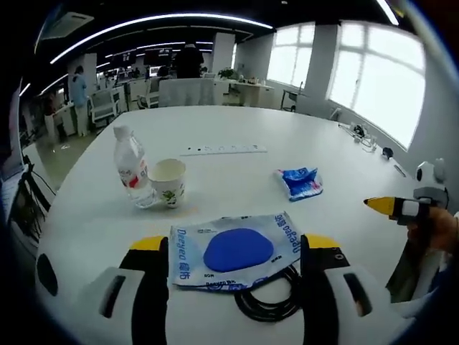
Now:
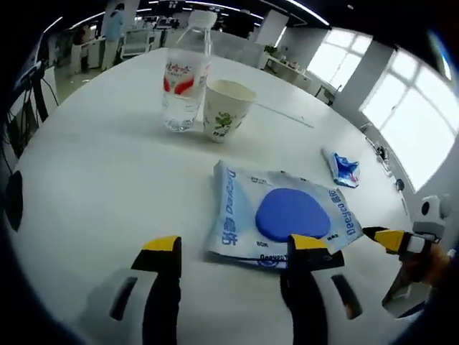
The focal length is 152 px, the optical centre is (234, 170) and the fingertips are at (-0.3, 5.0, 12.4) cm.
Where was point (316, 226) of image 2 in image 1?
[258, 254]
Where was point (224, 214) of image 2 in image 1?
[178, 261]
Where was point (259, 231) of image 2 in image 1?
[208, 267]
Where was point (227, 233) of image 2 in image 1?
[183, 272]
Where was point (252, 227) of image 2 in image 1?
[202, 265]
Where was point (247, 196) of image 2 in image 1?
[196, 244]
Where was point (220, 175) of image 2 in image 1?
[173, 236]
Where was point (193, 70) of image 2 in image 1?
[133, 171]
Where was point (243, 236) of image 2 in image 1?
[195, 272]
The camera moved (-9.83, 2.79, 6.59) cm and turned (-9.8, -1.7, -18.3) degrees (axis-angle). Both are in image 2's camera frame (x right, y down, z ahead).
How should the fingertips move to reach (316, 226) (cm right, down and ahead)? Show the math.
Match in image 1: (258, 254)
Lens distortion: too large to triangulate
Estimated depth ≈ 16.2 cm
Right of the camera ≈ 10.4 cm
Down from the camera ≈ 7.1 cm
Offset = (right, down, depth) − fingertips = (10.4, 7.1, 16.2) − (-0.3, 5.0, 12.4) = (10.7, 2.1, 3.8) cm
Between the fingers? no
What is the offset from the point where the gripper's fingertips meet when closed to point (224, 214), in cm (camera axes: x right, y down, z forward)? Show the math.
Match in image 1: (178, 261)
Lens distortion: too large to triangulate
Estimated depth ≈ 13.6 cm
Right of the camera = (x − centre x) × depth ÷ focal length = (224 − 234) × 13.6 ÷ 152 = -0.9 cm
Down from the camera = (y − centre y) × depth ÷ focal length = (214 − 170) × 13.6 ÷ 152 = 3.9 cm
Offset = (right, down, depth) − fingertips = (-0.9, 3.9, 13.6) − (-0.3, 5.0, 12.4) = (-0.6, -1.1, 1.2) cm
Between the fingers? maybe
